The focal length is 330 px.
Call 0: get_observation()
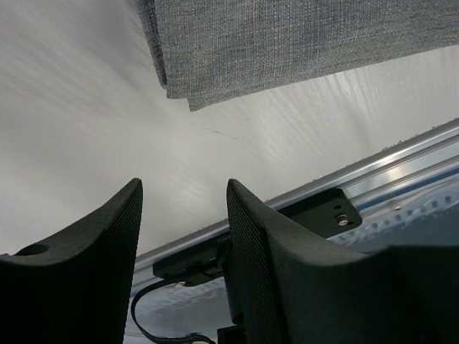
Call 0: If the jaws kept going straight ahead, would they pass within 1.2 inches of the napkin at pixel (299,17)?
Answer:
Nope.
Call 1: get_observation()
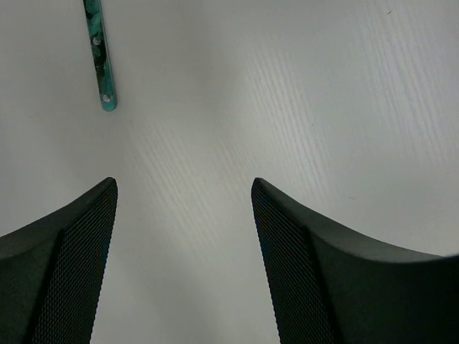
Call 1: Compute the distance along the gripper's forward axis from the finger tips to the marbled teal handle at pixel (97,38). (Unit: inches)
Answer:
About 6.0 inches.
